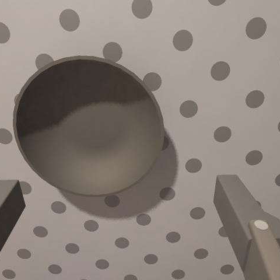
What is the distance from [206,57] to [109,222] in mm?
222

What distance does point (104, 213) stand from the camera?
0.322 meters

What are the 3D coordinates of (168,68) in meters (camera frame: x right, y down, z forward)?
(0.027, -0.069, 0.254)

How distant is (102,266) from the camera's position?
0.357 m

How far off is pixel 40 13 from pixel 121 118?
0.396 feet

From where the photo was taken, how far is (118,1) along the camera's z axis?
232 mm

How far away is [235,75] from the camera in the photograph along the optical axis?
0.257 metres

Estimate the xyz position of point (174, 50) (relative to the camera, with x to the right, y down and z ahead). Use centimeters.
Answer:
(3.3, -8.4, 24.8)

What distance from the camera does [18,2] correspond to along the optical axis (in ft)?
0.763

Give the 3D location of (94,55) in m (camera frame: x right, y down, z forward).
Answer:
(-0.044, -0.081, 0.250)

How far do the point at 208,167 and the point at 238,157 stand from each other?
3.3 cm

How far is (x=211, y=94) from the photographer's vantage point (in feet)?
0.866

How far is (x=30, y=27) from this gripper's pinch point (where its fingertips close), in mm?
192

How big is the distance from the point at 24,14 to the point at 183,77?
0.158 metres

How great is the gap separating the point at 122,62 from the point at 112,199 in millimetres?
160

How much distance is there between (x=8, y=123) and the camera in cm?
27.7

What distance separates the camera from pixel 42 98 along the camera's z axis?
25.1 cm

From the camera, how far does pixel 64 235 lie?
336 millimetres

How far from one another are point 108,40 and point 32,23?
7.1cm
